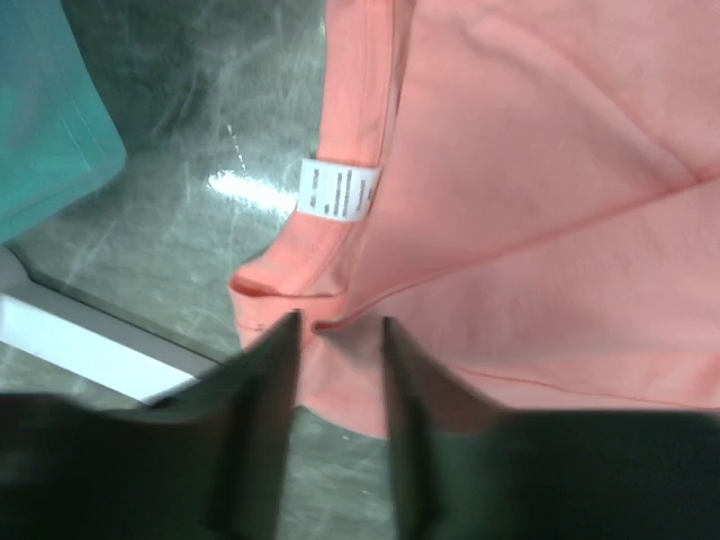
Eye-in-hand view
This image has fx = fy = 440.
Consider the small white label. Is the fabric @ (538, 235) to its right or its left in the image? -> right
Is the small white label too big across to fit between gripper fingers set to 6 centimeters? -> nope
